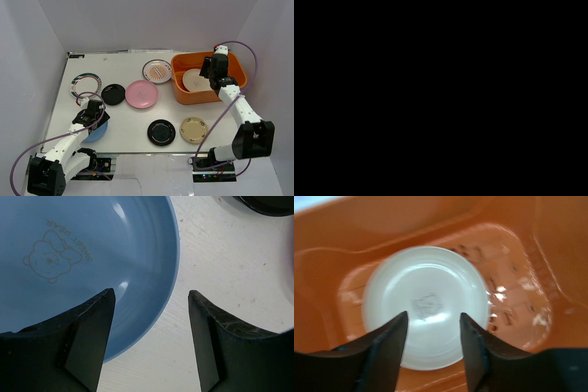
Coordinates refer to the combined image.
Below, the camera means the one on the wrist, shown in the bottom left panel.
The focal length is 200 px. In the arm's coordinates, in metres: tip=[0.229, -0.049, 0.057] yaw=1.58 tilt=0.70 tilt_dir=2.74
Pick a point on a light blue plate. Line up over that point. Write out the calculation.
Light blue plate: pixel (75, 239)
Where the gripper would land: (139, 280)
Error right in the picture ≈ -0.051 m
Error up in the picture ≈ 0.038 m
Picture right, in the arm's axes = (cos(yaw), sin(yaw)) = (cos(1.58), sin(1.58)) = (-0.009, 1.000)
Picture up, in the arm's axes = (-sin(yaw), cos(yaw)) = (-1.000, -0.009)
Move = error right * picture right + error up * picture up = -0.051 * (-0.009, 1.000) + 0.038 * (-1.000, -0.009) = (-0.038, -0.051) m
Target = tip + move = (0.229, -0.049) + (-0.038, -0.051) = (0.191, -0.100) m
Distance to move = sqrt((-0.038)^2 + (-0.051)^2) = 0.064 m
Lined up before the move (within 0.02 m)? 0.064 >= 0.02, so no
